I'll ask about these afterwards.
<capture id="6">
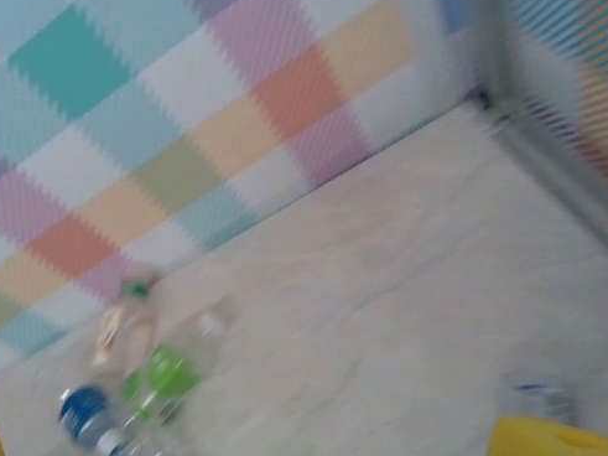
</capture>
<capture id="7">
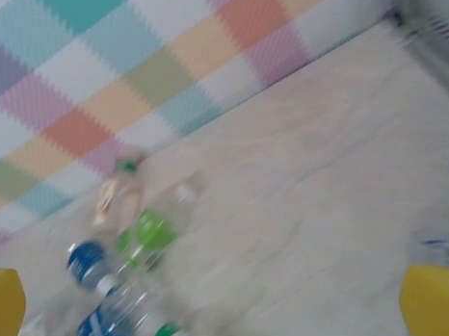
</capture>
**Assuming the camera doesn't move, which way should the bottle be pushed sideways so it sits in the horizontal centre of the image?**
right

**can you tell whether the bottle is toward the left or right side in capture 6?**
left

